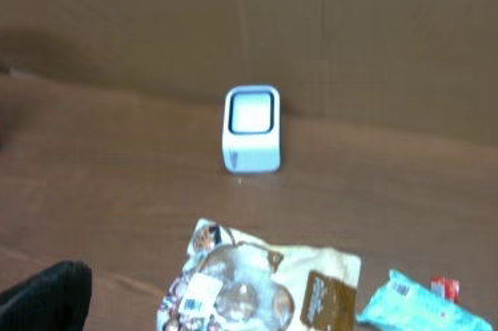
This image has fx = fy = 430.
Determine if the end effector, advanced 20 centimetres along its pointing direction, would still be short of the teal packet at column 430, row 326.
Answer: yes
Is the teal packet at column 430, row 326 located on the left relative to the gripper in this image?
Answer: no
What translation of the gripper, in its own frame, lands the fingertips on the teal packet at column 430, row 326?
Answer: right by 14.3 centimetres, down by 32.4 centimetres and forward by 26.7 centimetres
